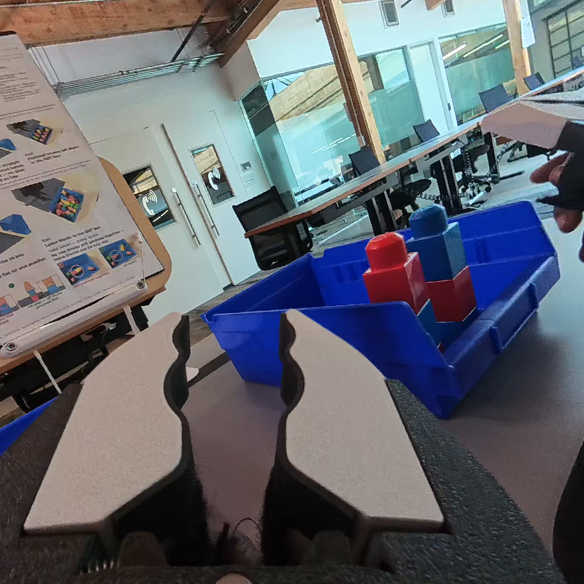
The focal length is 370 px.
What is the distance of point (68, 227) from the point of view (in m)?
0.512

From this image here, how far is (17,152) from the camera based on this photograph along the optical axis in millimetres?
509

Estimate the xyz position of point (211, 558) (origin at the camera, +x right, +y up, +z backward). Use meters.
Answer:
(-0.052, -0.174, -0.216)

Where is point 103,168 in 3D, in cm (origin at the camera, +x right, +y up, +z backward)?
(-29.8, 18.9, -57.2)

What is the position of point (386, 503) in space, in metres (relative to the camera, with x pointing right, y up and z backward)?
(0.016, -0.038, -0.064)

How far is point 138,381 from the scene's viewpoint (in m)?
0.086

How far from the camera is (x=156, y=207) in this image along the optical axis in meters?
4.949

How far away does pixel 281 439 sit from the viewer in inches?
2.95

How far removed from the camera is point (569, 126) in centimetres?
23.9

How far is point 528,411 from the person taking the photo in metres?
0.266

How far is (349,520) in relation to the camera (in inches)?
2.42

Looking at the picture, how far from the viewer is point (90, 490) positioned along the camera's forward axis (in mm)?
59
